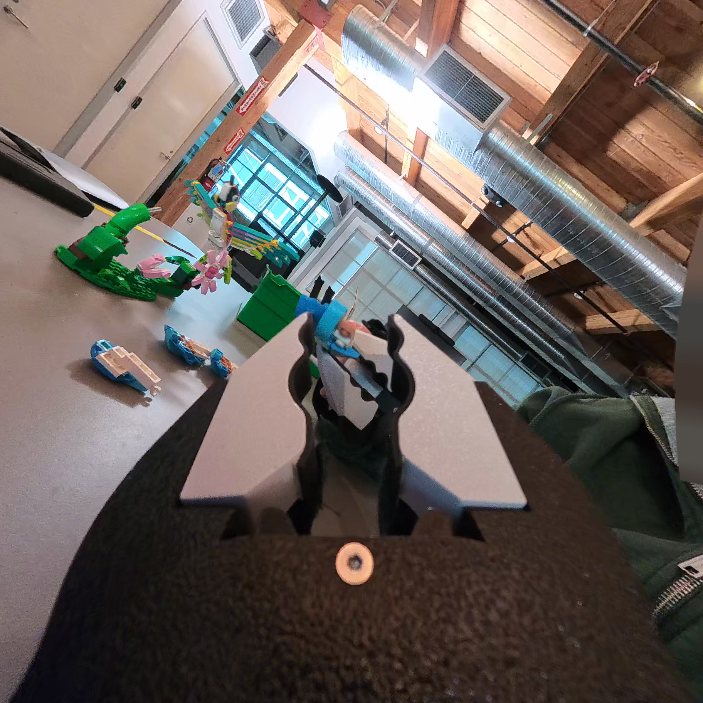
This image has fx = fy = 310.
Operator: Pick the farther one: the spot at column 68, row 353 or the green sleeve @ column 601, row 458.
Robot: The green sleeve @ column 601, row 458.
Operator: What's the distance to the colourful bird @ column 227, row 202 from the camera position?
Robot: 360 mm.
Operator: Quick one: depth of the green bin @ column 269, row 306?
Robot: 536 mm.
Operator: Q: distance between the green bin @ column 269, row 306 and the colourful bird @ column 227, row 202?
Robot: 200 mm.
Operator: Where along the depth axis is the spot at column 645, row 127, counting from the camera?
Robot: 2387 mm.
